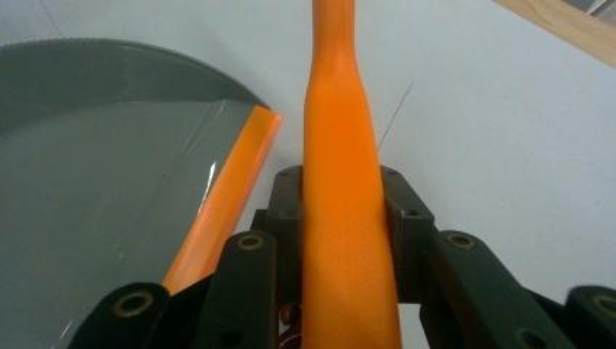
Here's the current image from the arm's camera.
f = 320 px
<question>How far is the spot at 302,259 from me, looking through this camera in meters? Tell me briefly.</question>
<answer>About 0.080 m.</answer>
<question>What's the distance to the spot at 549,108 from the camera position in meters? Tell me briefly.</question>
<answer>About 0.202 m.</answer>
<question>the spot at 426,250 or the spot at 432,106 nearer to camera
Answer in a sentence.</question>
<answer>The spot at 426,250 is closer to the camera.</answer>
